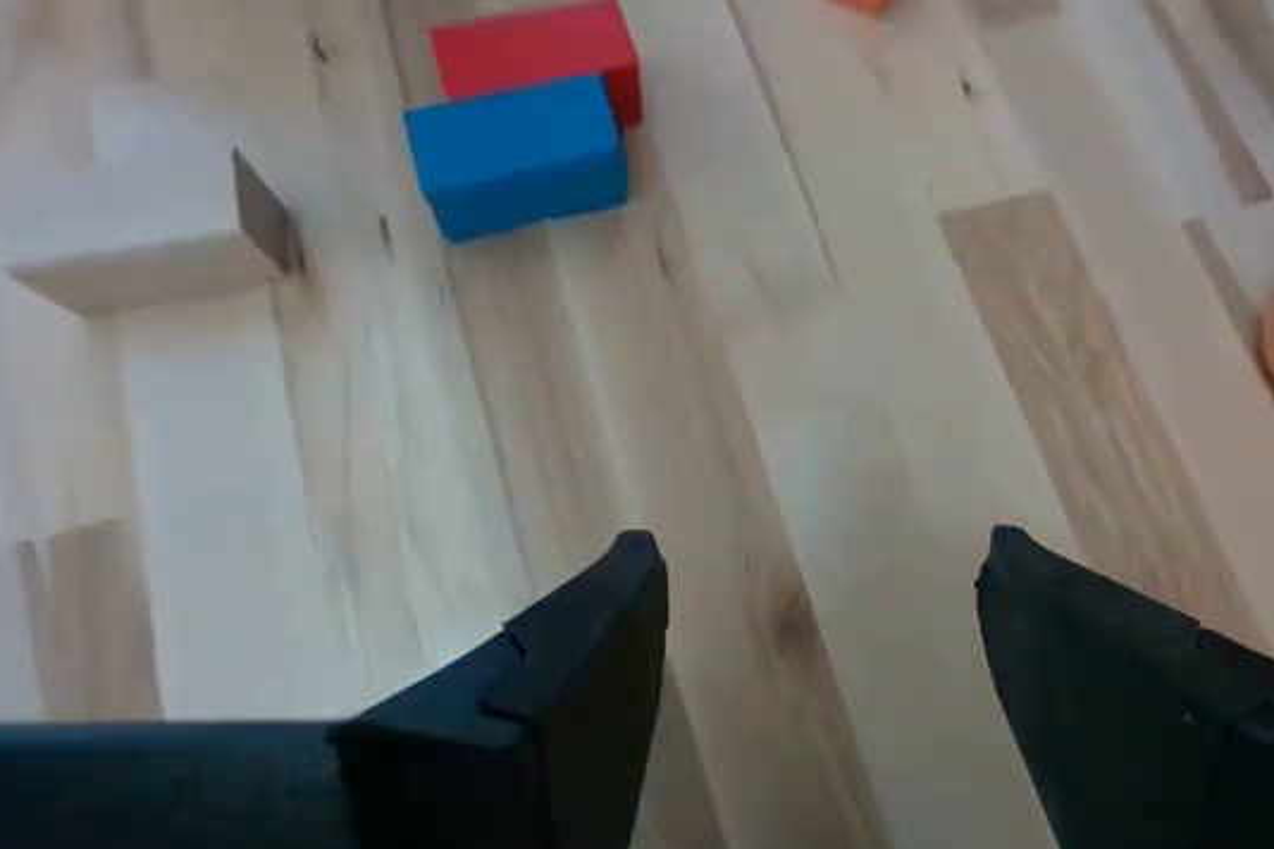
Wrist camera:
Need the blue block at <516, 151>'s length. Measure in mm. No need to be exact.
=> 60 mm
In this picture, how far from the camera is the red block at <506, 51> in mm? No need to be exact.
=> 239 mm
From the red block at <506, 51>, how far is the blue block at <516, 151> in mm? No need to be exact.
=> 37 mm
